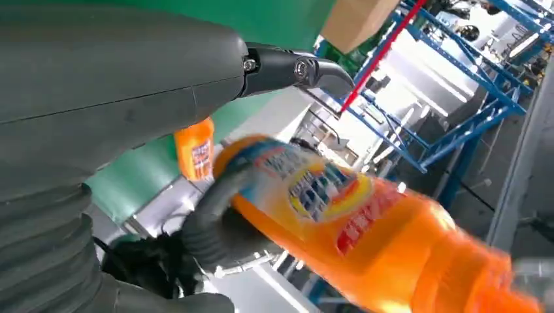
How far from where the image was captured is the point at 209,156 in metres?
0.69
